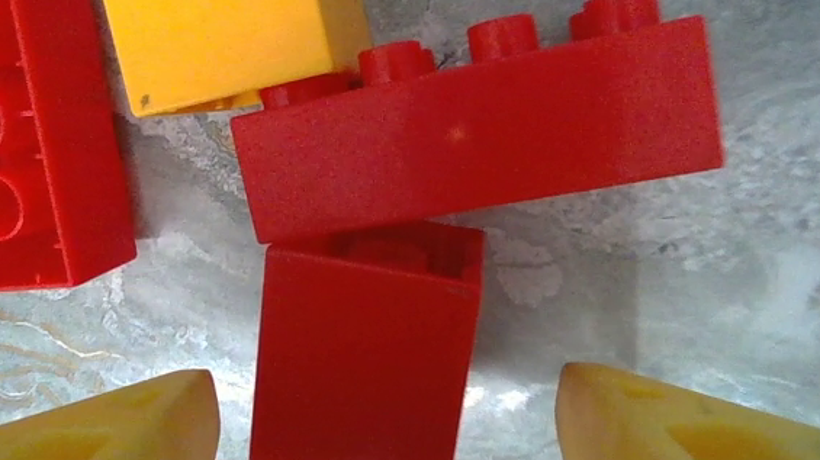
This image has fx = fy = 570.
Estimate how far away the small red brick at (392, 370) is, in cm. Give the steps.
Physical size ≈ 3.1 cm
Endpoints: (258, 360), (466, 377)
Size in the image = √((466 − 258)² + (377 − 360)²) = 209 px
Distance from the camera = focal length × physical size ÷ size in the image = 570 × 3.1 ÷ 209 = 8.5 cm
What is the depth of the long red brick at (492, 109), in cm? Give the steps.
Physical size ≈ 6.3 cm
Endpoints: (236, 154), (711, 72)
Size in the image = √((711 − 236)² + (154 − 72)²) = 482 px
Distance from the camera = focal length × physical size ÷ size in the image = 570 × 6.3 ÷ 482 = 7.5 cm
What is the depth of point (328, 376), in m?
0.083
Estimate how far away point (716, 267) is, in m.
0.101
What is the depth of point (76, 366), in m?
0.131
